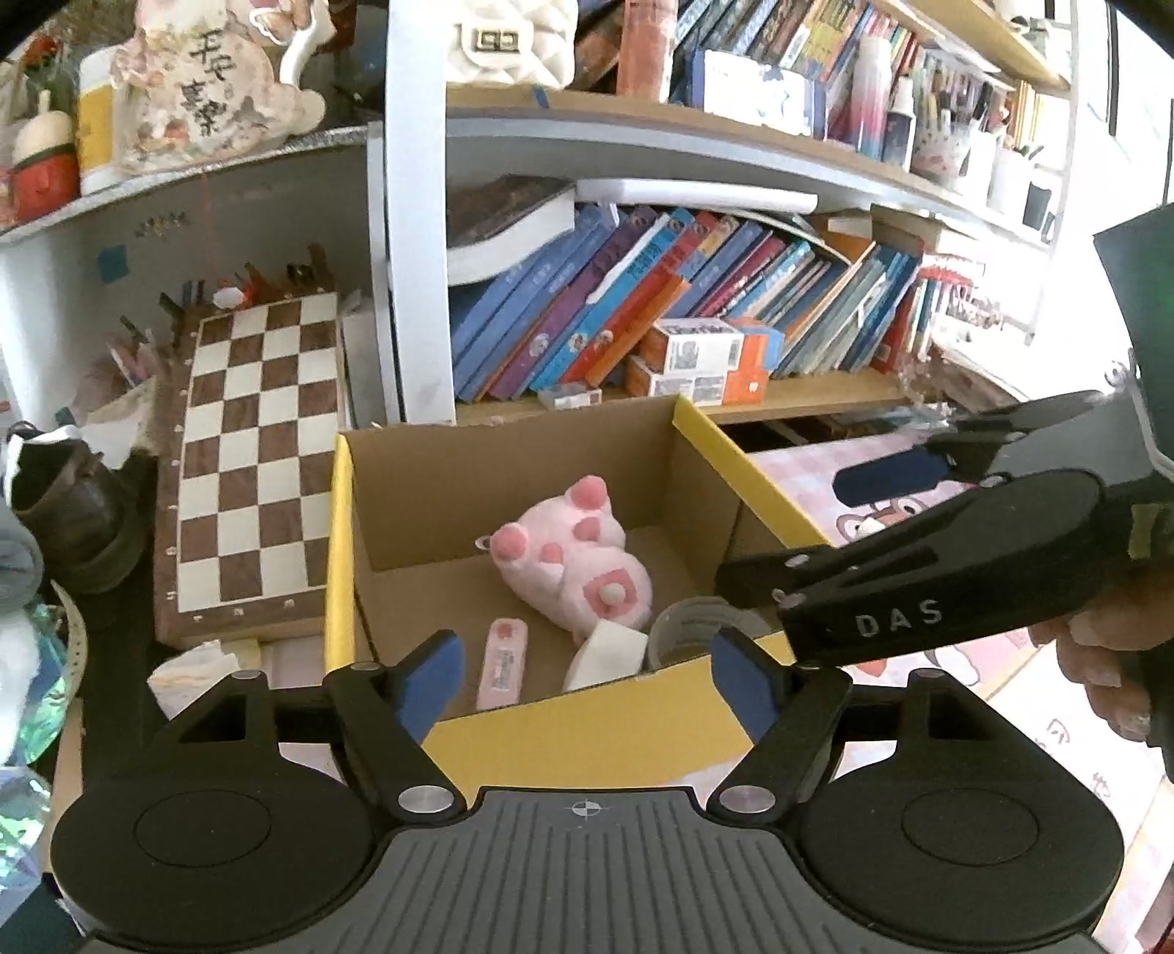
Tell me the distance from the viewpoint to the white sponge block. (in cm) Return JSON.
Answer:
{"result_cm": 28.9}
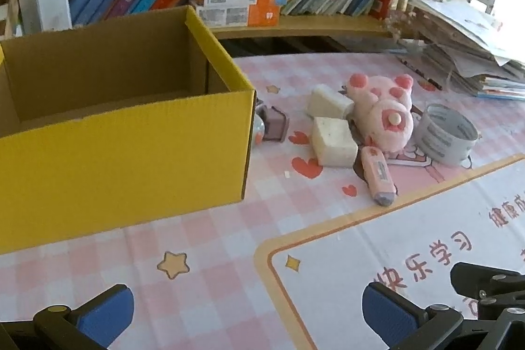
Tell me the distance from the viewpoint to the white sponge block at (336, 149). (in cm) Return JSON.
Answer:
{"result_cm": 36.0}
